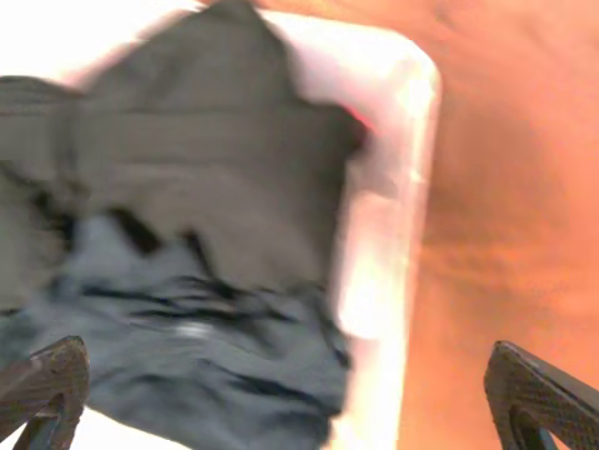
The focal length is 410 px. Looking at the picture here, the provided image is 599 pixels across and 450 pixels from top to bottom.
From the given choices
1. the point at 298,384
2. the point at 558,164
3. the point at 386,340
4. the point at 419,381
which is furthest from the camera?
the point at 558,164

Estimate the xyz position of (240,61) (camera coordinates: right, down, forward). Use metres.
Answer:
(-0.035, -0.096, 0.236)

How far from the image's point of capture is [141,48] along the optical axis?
0.24 metres

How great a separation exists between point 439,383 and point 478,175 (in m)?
0.19

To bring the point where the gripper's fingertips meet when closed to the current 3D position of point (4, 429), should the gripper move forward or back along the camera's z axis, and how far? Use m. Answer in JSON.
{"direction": "back", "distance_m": 0.027}

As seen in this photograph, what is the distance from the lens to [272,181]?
23.6cm

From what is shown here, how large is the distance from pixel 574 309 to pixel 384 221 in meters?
0.25

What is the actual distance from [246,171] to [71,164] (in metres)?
0.11

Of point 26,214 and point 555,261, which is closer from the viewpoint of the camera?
point 26,214

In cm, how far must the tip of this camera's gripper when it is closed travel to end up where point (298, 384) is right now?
15.5

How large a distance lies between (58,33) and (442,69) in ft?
1.14

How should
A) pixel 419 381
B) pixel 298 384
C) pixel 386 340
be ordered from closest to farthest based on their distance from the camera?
pixel 386 340 → pixel 298 384 → pixel 419 381

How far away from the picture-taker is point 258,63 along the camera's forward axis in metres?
0.24

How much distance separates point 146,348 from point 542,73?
0.44 metres

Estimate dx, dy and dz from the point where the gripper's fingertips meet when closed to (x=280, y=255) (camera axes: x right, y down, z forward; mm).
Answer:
(-8, -16, 149)

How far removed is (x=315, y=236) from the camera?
243 millimetres

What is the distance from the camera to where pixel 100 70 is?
0.25 meters

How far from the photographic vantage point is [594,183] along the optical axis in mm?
394

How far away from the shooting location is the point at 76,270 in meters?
0.23

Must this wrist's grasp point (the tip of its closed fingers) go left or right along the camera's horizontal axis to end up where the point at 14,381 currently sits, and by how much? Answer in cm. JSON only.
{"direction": "left", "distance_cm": 4.7}

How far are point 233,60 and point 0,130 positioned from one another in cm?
15.1

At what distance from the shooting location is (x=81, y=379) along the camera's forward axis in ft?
0.31

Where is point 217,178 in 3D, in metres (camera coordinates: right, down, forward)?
(-0.048, -0.028, 0.238)

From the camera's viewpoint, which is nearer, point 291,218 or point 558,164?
point 291,218

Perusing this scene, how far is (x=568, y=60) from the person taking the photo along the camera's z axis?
416mm

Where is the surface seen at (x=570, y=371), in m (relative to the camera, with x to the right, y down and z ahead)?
(0.238, 0.129, 0.361)

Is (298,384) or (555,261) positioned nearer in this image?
(298,384)
